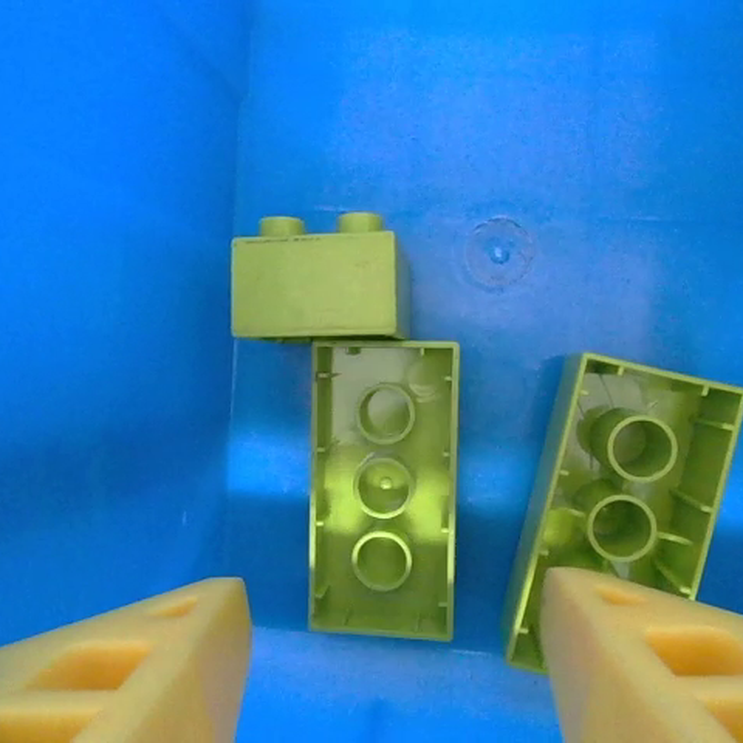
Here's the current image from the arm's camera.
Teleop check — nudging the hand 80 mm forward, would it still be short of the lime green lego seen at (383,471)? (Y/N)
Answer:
N
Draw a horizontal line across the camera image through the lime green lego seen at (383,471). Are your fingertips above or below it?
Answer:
below
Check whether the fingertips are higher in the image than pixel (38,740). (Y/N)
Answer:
Y
